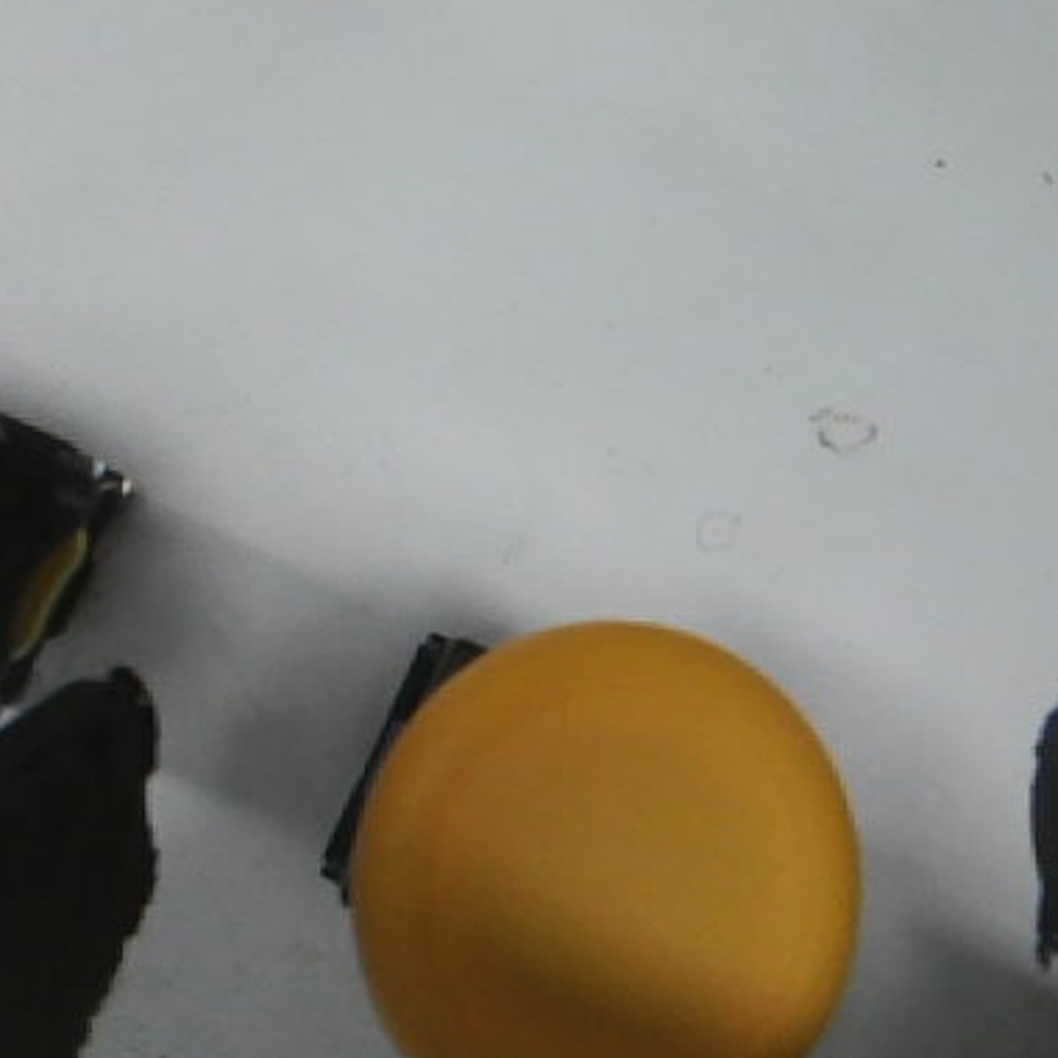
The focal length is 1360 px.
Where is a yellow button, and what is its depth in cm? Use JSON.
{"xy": [608, 889], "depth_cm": 10.2}
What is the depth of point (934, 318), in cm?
19.7
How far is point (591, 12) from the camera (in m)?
0.196
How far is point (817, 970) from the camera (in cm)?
10.4
